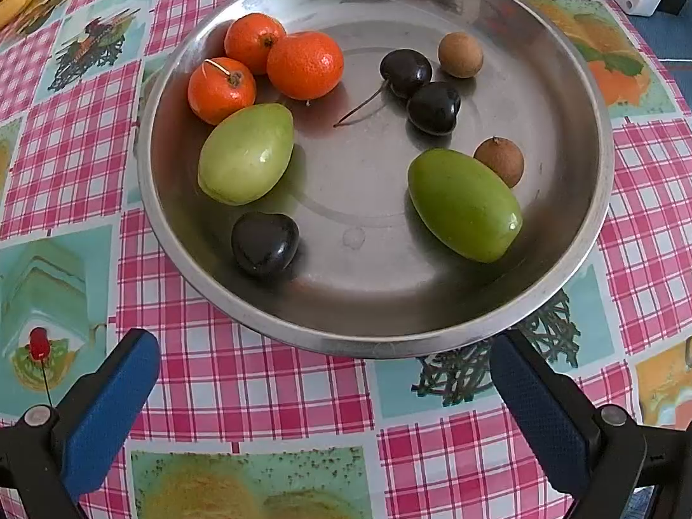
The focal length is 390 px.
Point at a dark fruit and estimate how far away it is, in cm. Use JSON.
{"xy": [265, 241], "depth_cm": 16.0}
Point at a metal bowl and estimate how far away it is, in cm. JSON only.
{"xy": [372, 284], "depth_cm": 17.0}
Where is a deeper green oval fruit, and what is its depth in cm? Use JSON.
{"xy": [459, 198], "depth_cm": 14.6}
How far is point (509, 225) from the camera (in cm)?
14.0
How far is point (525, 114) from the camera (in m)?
0.188
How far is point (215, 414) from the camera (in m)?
0.157
